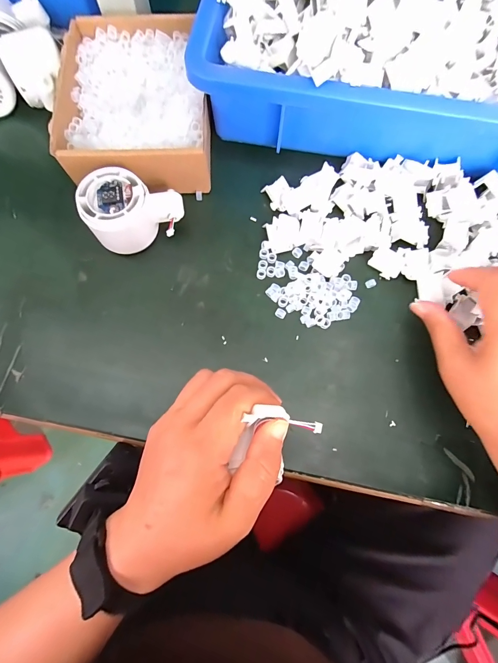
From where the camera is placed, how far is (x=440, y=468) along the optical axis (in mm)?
262

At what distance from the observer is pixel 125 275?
307 mm

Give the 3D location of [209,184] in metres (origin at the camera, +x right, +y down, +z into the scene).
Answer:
(-0.040, -0.149, 0.331)

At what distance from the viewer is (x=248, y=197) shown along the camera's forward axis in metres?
0.332

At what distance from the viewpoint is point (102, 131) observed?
12.14 inches

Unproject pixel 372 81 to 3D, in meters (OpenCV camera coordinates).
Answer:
(0.100, -0.202, 0.264)

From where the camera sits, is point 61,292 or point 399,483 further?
point 61,292

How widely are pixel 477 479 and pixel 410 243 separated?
0.695 ft

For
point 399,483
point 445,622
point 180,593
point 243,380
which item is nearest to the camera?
point 243,380

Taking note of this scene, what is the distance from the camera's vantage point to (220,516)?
0.176 m

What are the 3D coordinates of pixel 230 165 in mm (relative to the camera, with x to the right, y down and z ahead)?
(-20, -175, 345)

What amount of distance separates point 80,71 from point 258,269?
26.4cm

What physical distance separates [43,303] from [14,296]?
27 mm

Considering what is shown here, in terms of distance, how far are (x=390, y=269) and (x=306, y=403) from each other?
14.8 centimetres

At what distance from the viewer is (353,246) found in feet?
1.007

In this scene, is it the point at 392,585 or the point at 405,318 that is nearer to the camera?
the point at 405,318

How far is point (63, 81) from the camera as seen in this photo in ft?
1.009

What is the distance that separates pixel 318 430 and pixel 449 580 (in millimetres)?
336

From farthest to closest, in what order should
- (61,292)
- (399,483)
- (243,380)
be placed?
(61,292), (399,483), (243,380)

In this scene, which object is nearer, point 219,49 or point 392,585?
point 219,49

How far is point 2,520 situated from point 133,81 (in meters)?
1.171

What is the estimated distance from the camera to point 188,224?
32.6 centimetres

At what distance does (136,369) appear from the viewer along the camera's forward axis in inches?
11.12
